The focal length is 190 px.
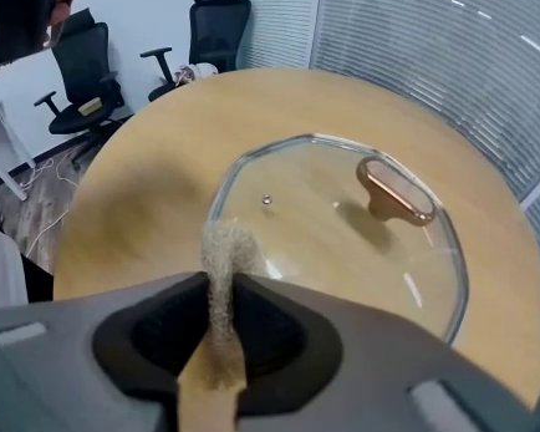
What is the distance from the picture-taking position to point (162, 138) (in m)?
0.240

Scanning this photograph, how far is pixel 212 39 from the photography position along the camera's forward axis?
897 millimetres

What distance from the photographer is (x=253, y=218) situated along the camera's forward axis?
0.188 metres

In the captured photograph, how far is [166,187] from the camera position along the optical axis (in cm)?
19.2

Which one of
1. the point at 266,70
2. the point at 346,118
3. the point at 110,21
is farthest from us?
the point at 110,21

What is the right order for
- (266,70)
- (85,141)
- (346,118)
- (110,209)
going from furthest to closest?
(85,141) > (266,70) > (346,118) > (110,209)

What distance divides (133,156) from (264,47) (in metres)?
1.211

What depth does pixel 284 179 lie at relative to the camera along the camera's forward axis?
22.4cm

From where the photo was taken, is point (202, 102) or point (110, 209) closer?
point (110, 209)

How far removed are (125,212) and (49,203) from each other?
149.9 cm

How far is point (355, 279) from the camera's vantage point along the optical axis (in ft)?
0.566

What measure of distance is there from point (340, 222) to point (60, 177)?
6.061 ft

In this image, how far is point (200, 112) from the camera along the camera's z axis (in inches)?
11.69

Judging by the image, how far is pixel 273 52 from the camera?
2.943ft

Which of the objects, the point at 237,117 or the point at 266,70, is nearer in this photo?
the point at 237,117

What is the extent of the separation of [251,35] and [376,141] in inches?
48.03

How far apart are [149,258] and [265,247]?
105 mm

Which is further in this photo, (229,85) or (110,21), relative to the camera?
(110,21)

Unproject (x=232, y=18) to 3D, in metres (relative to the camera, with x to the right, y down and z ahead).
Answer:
(-0.162, -1.216, 0.767)

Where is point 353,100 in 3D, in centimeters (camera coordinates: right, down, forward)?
(24.0, -29.4, 44.3)

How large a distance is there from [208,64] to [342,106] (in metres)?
1.061

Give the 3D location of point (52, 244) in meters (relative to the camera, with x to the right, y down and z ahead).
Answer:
(-1.232, 0.246, 0.663)

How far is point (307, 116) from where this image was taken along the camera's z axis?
33.8cm
